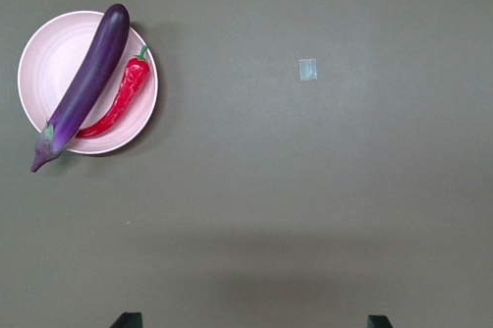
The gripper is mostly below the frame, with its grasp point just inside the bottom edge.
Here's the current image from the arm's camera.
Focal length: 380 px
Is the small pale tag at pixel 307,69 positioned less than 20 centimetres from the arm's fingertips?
Nope.
